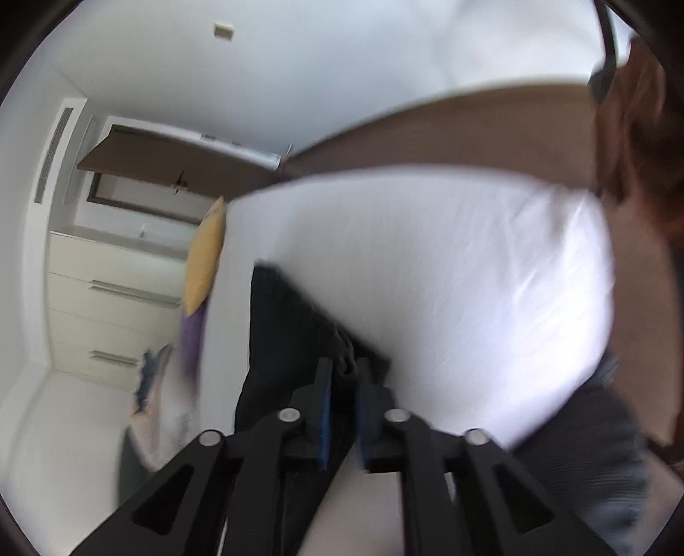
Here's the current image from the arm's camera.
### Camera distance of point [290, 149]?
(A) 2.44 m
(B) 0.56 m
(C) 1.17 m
(A) 2.44 m

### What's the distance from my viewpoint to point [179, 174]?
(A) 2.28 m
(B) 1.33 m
(A) 2.28 m

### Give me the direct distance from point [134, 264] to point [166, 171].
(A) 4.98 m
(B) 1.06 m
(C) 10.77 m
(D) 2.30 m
(B) 1.06 m

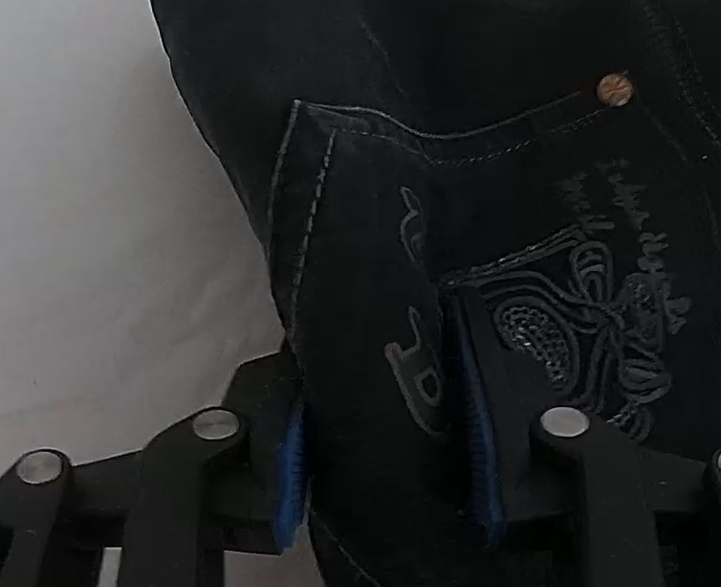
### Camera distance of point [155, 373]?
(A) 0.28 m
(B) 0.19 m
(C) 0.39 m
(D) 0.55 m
(B) 0.19 m

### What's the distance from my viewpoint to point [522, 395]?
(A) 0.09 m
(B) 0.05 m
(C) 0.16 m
(A) 0.09 m

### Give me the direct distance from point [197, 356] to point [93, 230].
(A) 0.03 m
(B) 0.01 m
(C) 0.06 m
(C) 0.06 m

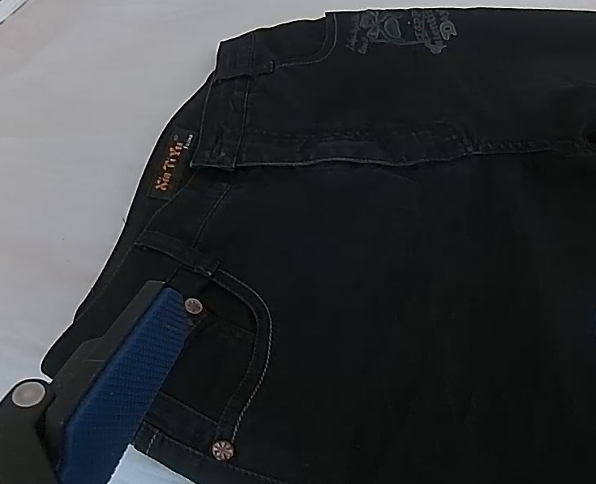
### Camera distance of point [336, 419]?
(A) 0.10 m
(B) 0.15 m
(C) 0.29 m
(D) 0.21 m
(D) 0.21 m

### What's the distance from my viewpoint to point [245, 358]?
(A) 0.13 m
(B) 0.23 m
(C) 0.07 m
(B) 0.23 m

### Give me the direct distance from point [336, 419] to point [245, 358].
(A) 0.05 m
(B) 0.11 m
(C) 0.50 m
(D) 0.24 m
(A) 0.05 m

